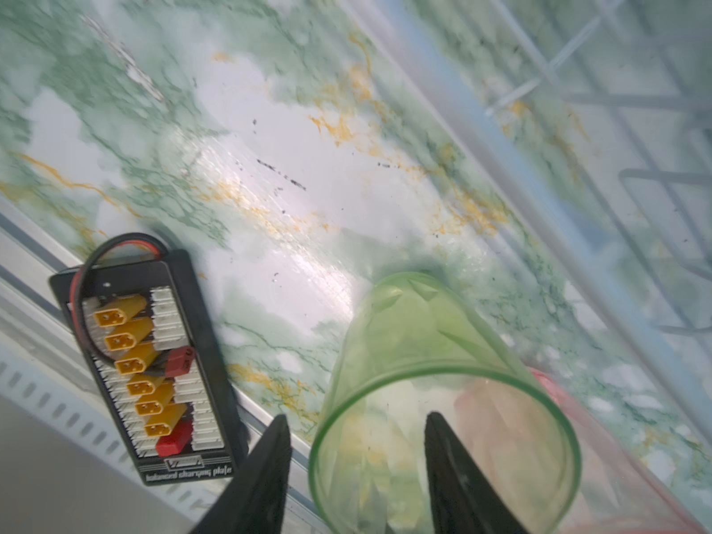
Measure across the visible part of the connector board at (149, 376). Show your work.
Physical span ≈ 7.1 cm
Edges: (101, 392), (219, 353)
Span in pixels = √((219 − 101)² + (392 − 353)²) = 124 px
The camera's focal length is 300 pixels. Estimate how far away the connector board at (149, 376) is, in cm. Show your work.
Distance from the camera = focal length × physical span / span in pixels = 300 × 7.1 / 124 = 17.2 cm
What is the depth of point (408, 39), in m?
0.13
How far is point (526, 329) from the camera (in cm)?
17.6
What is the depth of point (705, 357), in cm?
17.6
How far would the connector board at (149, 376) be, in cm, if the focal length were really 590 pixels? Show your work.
Distance from the camera = focal length × physical span / span in pixels = 590 × 7.1 / 124 = 33.8 cm
